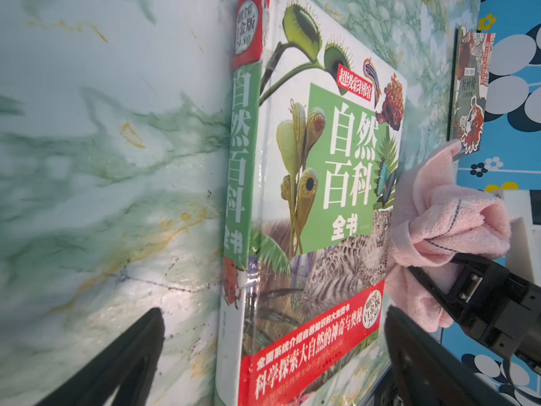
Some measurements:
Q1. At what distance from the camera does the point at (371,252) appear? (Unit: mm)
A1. 219 millimetres.

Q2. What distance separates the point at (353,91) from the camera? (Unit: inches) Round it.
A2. 6 inches.

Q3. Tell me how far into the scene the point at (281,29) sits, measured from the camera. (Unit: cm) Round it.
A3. 12 centimetres.

